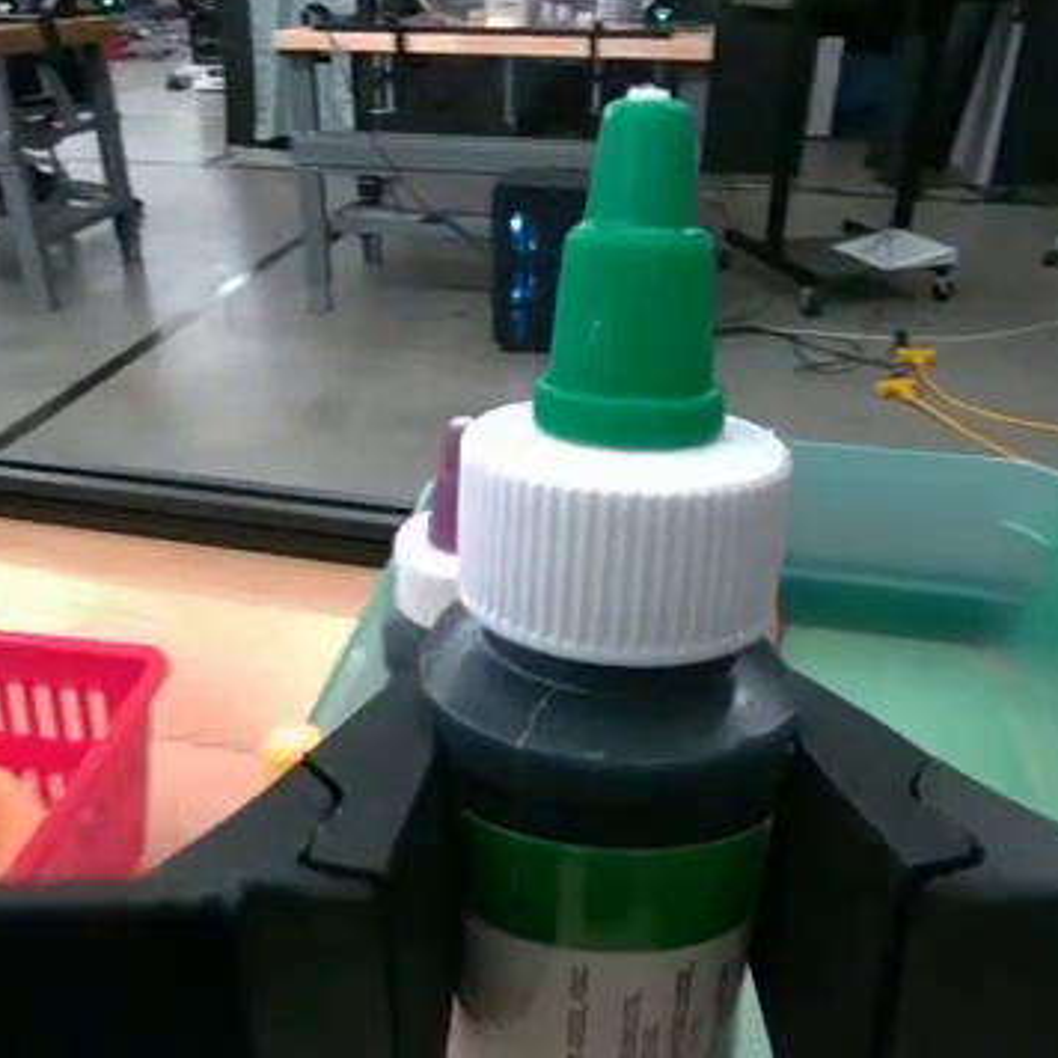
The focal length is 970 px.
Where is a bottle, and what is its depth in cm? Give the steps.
Position in the image: (604, 673)
Endpoints: (460, 575), (775, 572)
Size in the image = sqrt((775 - 460)^2 + (575 - 572)^2) = 315 px
Real size ≈ 2.6 cm
Depth = focal length * real size / size in the image = 970 * 2.6 / 315 = 8.0 cm
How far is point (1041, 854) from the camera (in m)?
0.060
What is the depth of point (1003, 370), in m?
2.782
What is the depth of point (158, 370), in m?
2.732
